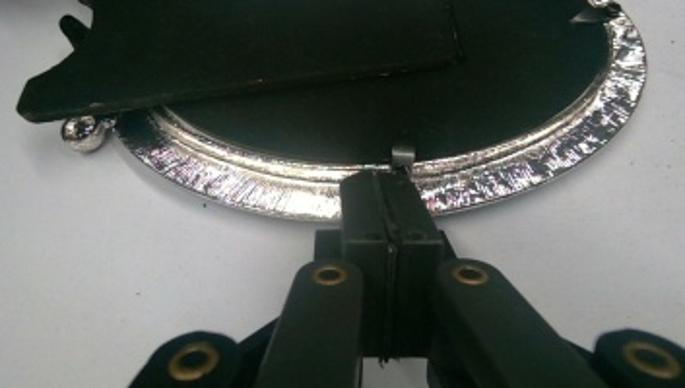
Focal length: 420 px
1. Estimate the distance between the camera and the panel at (249,30). No need to be exact. Answer in a sentence.
From where the picture was taken, the panel at (249,30) is about 13 cm away.
2. Looking at this photo, what's the depth of the spot at pixel (326,24)? No need to be exact. Answer in a sentence.
The spot at pixel (326,24) appears at a camera distance of 13 cm.
3. Between the spot at pixel (39,258) and the spot at pixel (24,30), what's closest to the camera? Answer in a sentence.
Depth-wise, of the spot at pixel (39,258) and the spot at pixel (24,30), the nearer is the spot at pixel (39,258).
4. Depth estimate for the spot at pixel (292,86), please. No need to be exact. Answer in a sentence.
From the viewpoint of this photo, the spot at pixel (292,86) is 12 cm away.
